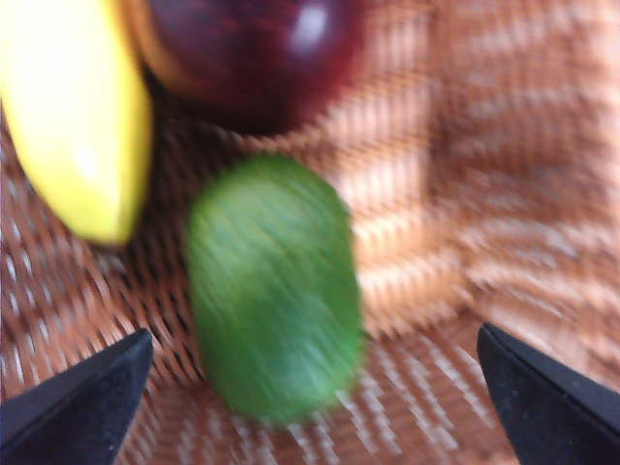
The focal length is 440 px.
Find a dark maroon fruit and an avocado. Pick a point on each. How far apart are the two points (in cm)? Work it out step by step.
Dark maroon fruit: pixel (253, 49), depth ≈ 10.6 cm
Avocado: pixel (273, 292), depth ≈ 11.8 cm
Gap in the image plane ≈ 6.0 cm
Depth gap = 11.8 − 10.6 = 1.2 cm
Distance = √(gap in the image plane² + depth gap²) = √(6.0² + 1.2²) = 6.1 cm
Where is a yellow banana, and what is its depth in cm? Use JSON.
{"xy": [78, 127], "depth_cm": 12.0}
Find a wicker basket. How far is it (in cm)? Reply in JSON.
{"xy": [436, 194], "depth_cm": 18.4}
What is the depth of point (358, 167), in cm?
17.8
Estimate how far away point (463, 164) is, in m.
0.172
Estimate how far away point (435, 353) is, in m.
0.171
